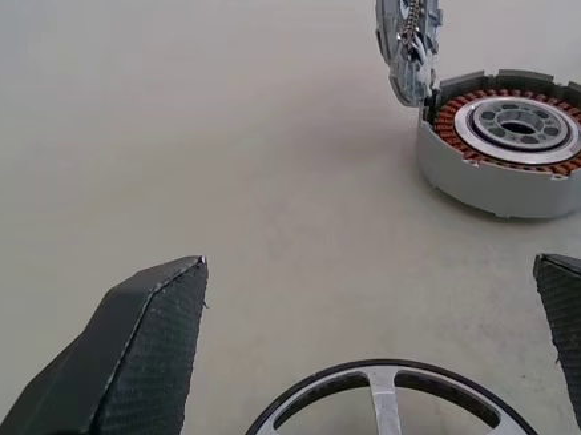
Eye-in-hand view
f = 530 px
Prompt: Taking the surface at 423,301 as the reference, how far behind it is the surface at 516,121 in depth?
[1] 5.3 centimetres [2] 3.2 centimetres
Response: [1] 5.3 centimetres

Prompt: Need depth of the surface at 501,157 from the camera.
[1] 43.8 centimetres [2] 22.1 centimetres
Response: [2] 22.1 centimetres

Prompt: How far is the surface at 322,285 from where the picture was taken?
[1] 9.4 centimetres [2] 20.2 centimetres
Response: [2] 20.2 centimetres

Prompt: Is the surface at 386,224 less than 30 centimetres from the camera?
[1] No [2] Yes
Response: [2] Yes

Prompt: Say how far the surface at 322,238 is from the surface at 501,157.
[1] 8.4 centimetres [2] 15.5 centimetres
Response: [1] 8.4 centimetres

